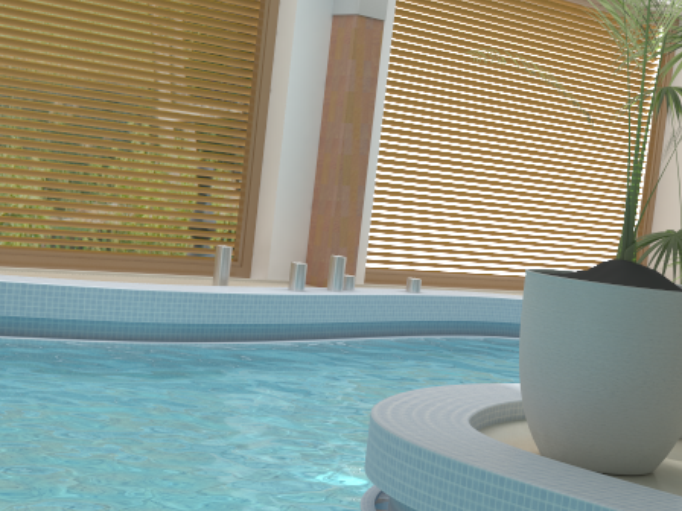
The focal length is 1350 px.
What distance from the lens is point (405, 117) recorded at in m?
12.3

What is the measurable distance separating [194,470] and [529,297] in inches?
56.5

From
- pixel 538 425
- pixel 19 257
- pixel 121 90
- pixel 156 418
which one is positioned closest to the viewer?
pixel 538 425

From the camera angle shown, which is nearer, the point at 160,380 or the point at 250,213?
the point at 160,380

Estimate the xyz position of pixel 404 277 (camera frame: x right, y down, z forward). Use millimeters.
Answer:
(571, 201, 12165)

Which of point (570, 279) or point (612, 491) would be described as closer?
point (612, 491)

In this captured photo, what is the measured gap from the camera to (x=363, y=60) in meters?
10.9

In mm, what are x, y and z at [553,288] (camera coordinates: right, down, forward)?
(702, 108, 4440)

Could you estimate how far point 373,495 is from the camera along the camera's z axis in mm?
4909

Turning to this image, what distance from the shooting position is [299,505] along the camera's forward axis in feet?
15.3

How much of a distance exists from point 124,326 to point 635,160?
4.53 m

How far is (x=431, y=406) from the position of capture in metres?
5.01

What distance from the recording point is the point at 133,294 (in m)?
8.28

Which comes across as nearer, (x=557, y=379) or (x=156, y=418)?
(x=557, y=379)

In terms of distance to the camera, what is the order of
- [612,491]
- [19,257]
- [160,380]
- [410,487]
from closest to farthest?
[612,491] < [410,487] < [160,380] < [19,257]

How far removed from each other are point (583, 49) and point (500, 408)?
9.15 m

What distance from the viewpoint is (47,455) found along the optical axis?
5025mm

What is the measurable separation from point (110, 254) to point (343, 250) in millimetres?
1906

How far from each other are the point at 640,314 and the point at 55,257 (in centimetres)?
631

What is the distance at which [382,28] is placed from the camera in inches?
431

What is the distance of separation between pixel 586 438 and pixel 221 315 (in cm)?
457

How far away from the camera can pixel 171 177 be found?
10.7 meters

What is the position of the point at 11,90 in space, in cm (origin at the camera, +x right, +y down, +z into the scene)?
(-234, -117, 973)
